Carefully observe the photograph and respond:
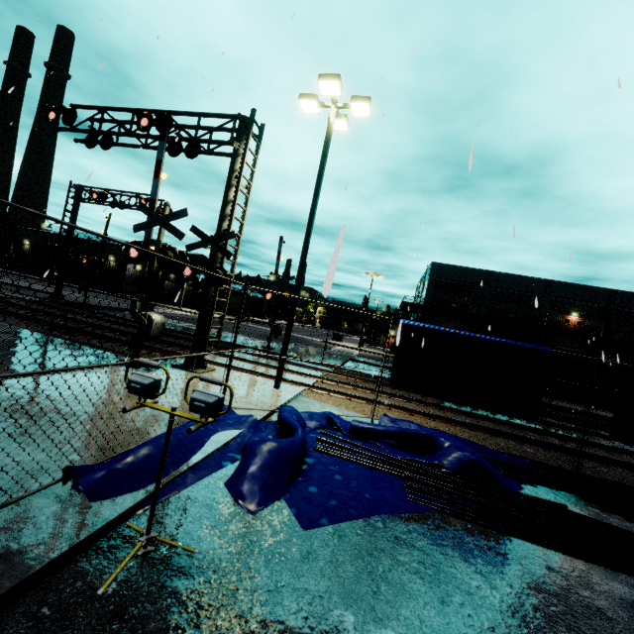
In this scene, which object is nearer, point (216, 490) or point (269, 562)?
point (269, 562)

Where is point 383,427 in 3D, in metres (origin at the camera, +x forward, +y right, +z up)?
(7.36, 1.55, -2.56)

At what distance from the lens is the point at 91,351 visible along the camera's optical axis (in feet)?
38.3

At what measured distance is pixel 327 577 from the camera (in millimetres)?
3422

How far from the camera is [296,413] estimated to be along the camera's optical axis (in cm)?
756

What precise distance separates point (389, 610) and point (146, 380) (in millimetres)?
3358

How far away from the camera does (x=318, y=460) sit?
19.8 feet

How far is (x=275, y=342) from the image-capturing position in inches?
1142

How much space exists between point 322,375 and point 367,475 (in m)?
8.41

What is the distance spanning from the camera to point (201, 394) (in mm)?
3109

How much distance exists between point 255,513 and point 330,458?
2315 millimetres

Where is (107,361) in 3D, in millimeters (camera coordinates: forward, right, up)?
(10758, -7110, -1496)

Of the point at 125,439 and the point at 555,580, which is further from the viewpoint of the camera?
the point at 125,439

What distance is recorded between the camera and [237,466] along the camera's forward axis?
4.86 m

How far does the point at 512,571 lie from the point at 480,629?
1346 mm

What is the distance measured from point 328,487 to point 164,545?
2.54 metres

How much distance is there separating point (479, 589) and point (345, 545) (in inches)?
63.0

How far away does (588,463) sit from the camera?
932 centimetres

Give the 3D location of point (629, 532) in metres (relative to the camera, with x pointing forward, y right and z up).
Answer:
(5.48, 5.40, -3.72)

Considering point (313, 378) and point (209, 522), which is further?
point (313, 378)

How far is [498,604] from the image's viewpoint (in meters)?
3.53

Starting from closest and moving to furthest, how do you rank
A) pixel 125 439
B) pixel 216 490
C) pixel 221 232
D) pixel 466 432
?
pixel 216 490 < pixel 125 439 < pixel 466 432 < pixel 221 232

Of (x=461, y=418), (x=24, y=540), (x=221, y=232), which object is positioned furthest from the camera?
(x=461, y=418)
